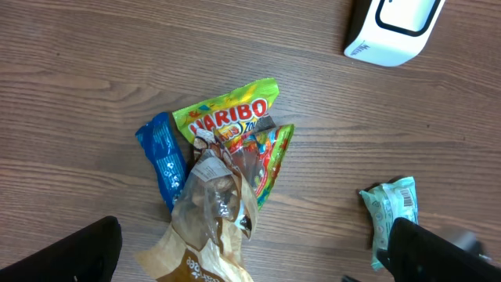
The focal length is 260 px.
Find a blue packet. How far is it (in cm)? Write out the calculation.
Position in the image: (155, 137)
Endpoints: (154, 167), (181, 155)
Size in the image = sqrt((181 - 154)**2 + (167 - 155)**2) = 30 px
Physical size ~ 3.6 cm
Distance from the camera = focal length * physical size / size in the image = 260 * 3.6 / 30 = 31.2 cm
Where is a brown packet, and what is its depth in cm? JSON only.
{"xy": [196, 254], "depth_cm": 27.1}
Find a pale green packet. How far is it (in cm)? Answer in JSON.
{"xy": [390, 200], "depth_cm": 35.9}
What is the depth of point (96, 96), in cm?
34.0
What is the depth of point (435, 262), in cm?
6.8
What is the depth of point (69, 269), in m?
0.066
